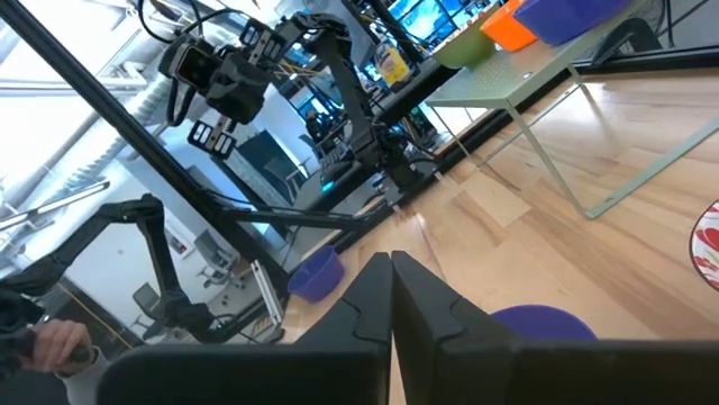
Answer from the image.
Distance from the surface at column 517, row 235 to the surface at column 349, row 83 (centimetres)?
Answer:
Straight line: 47 centimeters.
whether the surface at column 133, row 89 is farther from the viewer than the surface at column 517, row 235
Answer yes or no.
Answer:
yes
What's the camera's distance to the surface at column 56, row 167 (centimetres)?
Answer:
The camera is 363 centimeters from the surface at column 56, row 167.
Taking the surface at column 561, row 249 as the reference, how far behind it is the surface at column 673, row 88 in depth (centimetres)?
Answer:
8 centimeters behind.
